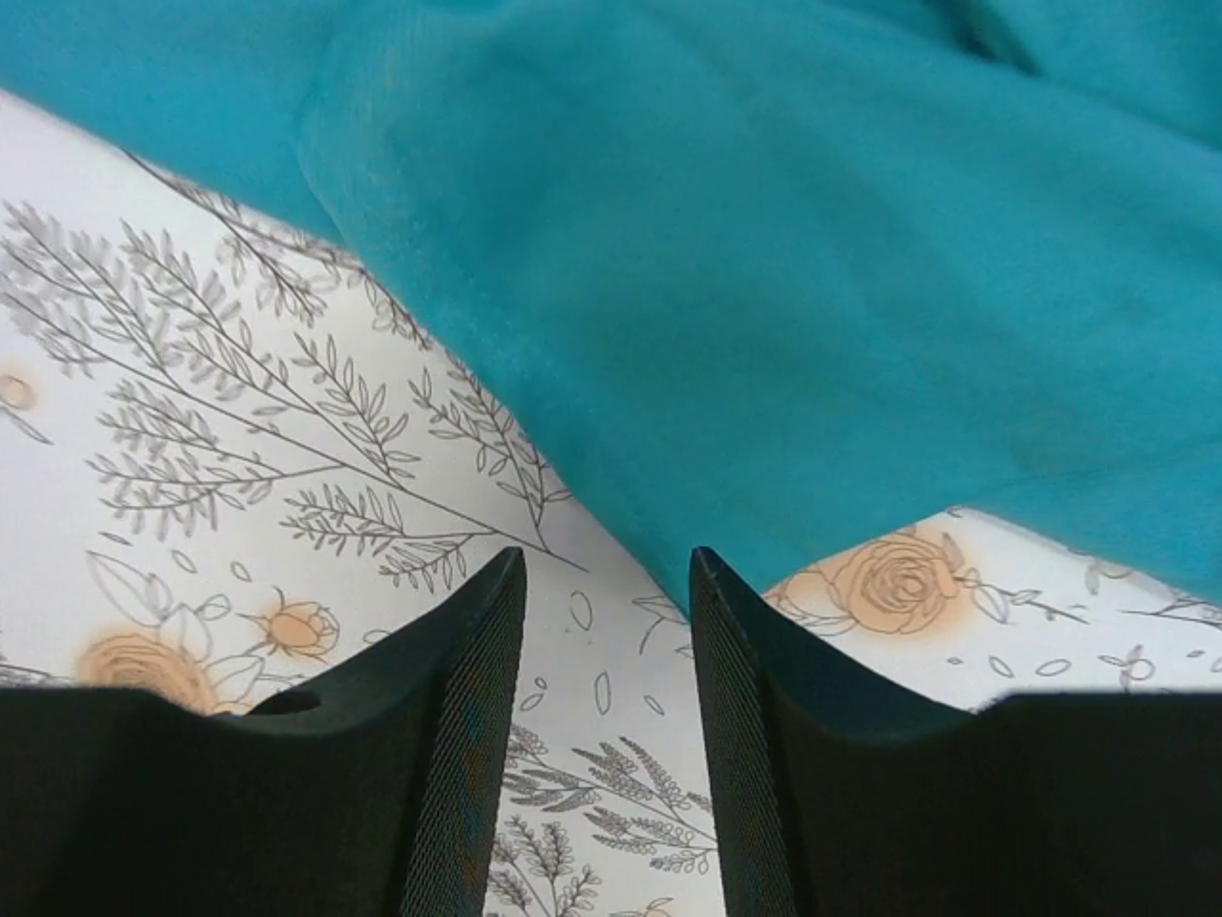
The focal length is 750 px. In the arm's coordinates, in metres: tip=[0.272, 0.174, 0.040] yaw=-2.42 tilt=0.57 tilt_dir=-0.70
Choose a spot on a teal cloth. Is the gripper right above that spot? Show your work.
Teal cloth: at (812, 276)
Spot straight below the gripper: (615, 519)
Gap right in the image ≈ 0.040 m
Gap up in the image ≈ 0.054 m
Image right, in the arm's axes = (cos(yaw), sin(yaw)) = (cos(-2.42), sin(-2.42)) = (-0.751, -0.661)
Image up, in the arm's axes = (-sin(yaw), cos(yaw)) = (0.661, -0.751)
Move = gap right × image right + gap up × image up = 0.040 × (-0.751, -0.661) + 0.054 × (0.661, -0.751) = (0.006, -0.067) m
New position = tip + move = (0.272, 0.174) + (0.006, -0.067) = (0.278, 0.107) m
Distance to move = √(0.006² + (-0.067)²) = 0.067 m
Lined up (within 0.02 m)? 0.067 ≥ 0.02, so no
